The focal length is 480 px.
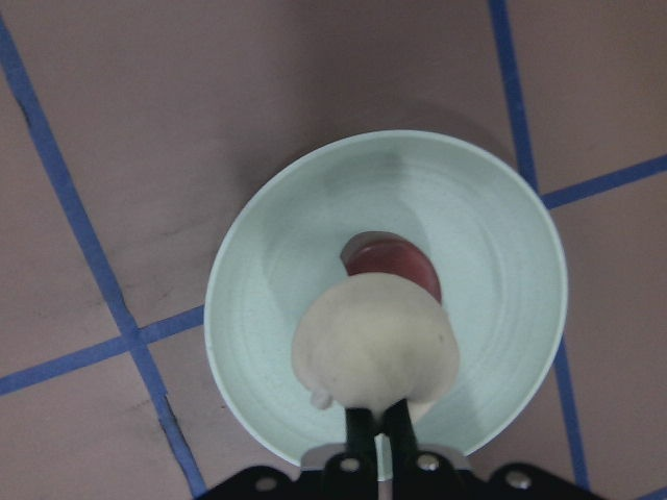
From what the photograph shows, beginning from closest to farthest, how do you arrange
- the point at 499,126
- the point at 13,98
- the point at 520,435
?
the point at 13,98
the point at 499,126
the point at 520,435

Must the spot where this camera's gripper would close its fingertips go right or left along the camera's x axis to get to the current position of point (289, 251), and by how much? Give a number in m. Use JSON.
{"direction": "left", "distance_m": 0.039}

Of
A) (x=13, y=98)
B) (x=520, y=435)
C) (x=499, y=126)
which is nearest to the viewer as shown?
(x=13, y=98)

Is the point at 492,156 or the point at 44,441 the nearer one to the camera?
the point at 492,156

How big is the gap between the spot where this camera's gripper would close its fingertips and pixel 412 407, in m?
0.014

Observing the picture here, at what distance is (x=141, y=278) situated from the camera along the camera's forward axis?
26.1 centimetres

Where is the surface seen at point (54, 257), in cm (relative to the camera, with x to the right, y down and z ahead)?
(-14.9, 0.5, 25.2)

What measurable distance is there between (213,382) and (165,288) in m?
0.063

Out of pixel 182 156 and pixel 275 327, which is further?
pixel 275 327

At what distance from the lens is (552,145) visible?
275 millimetres

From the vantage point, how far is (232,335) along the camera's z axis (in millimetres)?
261

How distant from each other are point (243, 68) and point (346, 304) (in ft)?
0.478

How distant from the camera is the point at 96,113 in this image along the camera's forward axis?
23.9 cm

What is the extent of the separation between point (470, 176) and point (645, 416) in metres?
0.219

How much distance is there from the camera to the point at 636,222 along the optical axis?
0.961 ft

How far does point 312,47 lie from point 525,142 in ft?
0.424

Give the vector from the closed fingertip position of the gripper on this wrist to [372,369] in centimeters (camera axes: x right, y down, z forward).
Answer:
(-0.1, -2.1, -0.9)

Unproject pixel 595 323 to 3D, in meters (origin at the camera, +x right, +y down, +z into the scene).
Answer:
(0.164, 0.047, 0.306)

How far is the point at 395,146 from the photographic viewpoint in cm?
24.6

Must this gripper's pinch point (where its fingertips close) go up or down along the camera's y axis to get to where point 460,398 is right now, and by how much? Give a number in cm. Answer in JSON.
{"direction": "down", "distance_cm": 3.3}

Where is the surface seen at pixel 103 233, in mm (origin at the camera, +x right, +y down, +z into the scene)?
(-123, -8, 253)

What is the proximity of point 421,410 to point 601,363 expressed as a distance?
20.8 centimetres

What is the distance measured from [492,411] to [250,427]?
0.467 feet

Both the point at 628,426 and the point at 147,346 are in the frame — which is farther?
the point at 628,426

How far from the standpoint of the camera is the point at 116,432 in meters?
0.280

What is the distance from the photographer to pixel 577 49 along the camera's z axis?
0.864ft

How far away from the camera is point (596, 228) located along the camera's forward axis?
0.291 m
